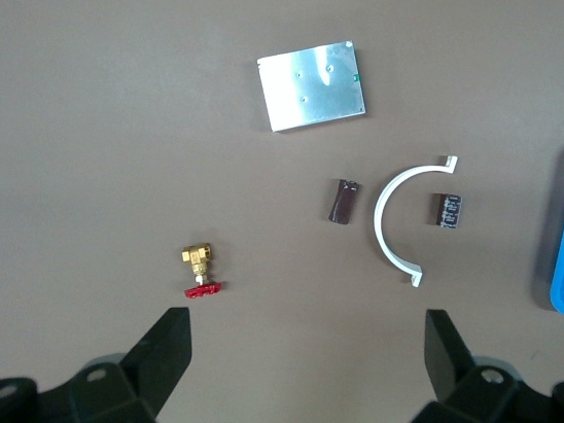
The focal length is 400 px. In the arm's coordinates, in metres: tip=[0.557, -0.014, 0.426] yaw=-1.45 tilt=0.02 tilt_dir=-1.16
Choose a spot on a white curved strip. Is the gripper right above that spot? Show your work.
White curved strip: at (413, 269)
Going straight down, the gripper lands at: (319, 198)
Gap right in the picture ≈ 0.136 m
Gap up in the picture ≈ -0.103 m
Picture right, in the arm's axes = (cos(yaw), sin(yaw)) = (cos(-1.45), sin(-1.45)) = (0.121, -0.993)
Picture up, in the arm's axes = (-sin(yaw), cos(yaw)) = (0.993, 0.121)
Move = gap right × picture right + gap up × picture up = 0.136 × (0.121, -0.993) + (-0.103) × (0.993, 0.121) = (-0.086, -0.148) m
Goal = tip + move = (0.557, -0.014) + (-0.086, -0.148) = (0.471, -0.162) m
Distance to move = √((-0.086)² + (-0.148)²) = 0.171 m
Lined up (within 0.02 m)? 0.171 ≥ 0.02, so no
